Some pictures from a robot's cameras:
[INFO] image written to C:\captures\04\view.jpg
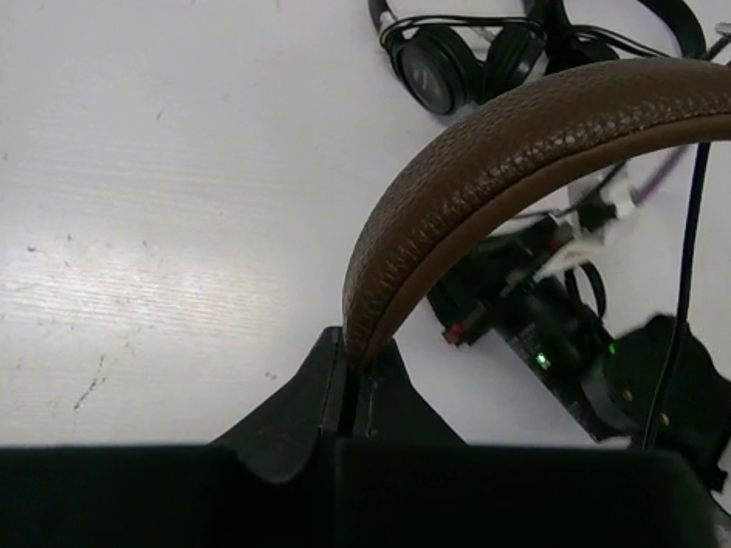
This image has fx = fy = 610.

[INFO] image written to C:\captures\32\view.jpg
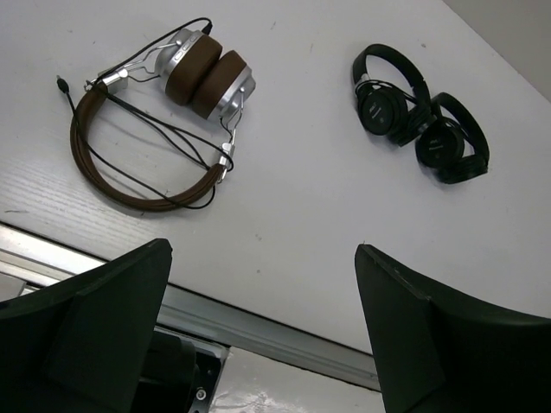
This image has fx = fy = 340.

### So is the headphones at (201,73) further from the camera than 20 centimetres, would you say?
Yep

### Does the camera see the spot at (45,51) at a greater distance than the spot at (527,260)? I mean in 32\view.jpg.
Nope

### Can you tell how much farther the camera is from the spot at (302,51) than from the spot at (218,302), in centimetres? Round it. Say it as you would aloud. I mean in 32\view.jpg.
Twelve centimetres

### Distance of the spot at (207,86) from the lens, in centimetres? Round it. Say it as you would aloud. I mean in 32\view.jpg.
Thirty-four centimetres

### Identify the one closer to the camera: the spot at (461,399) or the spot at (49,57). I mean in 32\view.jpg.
The spot at (461,399)

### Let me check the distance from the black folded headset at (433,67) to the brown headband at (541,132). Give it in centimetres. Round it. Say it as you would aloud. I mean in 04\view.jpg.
Thirty-seven centimetres

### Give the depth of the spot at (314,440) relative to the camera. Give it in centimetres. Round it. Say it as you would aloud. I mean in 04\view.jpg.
Eight centimetres

